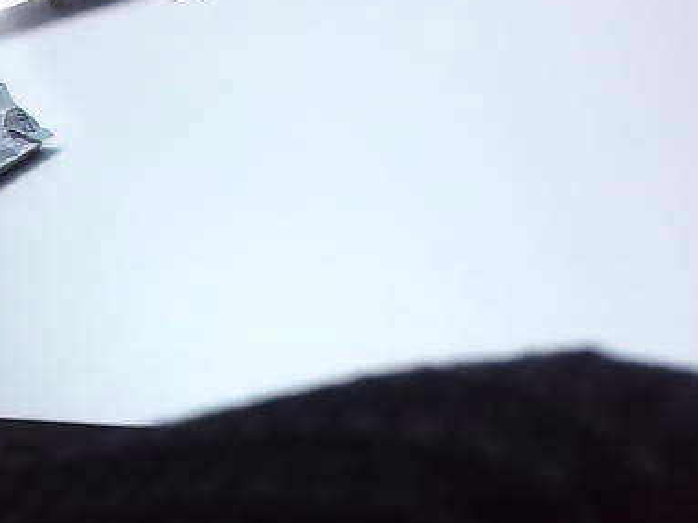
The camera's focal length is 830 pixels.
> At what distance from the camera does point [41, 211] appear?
about 63.6cm
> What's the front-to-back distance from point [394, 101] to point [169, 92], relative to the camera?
about 16.7cm
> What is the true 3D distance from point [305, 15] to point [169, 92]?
about 13.7cm
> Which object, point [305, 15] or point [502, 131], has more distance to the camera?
point [305, 15]
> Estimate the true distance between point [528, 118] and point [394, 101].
about 10.6cm
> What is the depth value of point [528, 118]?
about 48.2cm
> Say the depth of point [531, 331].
about 35.9cm
